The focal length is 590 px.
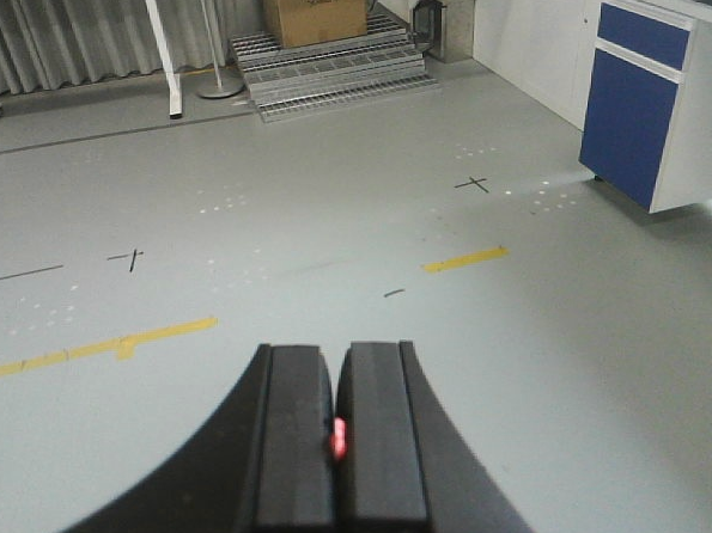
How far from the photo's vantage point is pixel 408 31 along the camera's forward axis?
10.491 ft

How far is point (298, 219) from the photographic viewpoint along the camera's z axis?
208.1 cm

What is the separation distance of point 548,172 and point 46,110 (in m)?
2.590

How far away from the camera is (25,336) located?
66.28 inches

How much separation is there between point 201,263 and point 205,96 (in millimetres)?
1507

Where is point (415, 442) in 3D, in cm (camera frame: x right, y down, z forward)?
(1.0, 2.9, 9.9)

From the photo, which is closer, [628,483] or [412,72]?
[628,483]

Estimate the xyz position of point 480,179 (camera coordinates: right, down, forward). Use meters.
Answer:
(0.465, -0.326, 2.215)

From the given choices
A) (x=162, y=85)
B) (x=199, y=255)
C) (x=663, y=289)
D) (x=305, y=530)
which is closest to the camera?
(x=305, y=530)

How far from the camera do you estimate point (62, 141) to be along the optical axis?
276.8 cm

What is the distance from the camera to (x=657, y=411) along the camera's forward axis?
1.359m

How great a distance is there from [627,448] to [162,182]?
1885 millimetres

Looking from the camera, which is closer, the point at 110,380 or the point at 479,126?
the point at 110,380

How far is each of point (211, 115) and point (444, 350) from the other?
1920mm

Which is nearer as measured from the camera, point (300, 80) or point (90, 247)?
point (90, 247)

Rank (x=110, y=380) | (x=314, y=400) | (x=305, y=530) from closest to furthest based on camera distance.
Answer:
(x=305, y=530) < (x=314, y=400) < (x=110, y=380)

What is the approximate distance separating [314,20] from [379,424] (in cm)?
316.4

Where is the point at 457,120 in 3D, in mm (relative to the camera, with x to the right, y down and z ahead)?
(459, -664, 2657)

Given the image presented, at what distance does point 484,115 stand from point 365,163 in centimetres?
66.4

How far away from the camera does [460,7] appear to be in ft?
10.246

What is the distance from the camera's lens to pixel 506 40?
293.5 cm

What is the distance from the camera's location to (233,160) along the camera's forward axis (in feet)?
8.153

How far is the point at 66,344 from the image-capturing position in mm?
1645
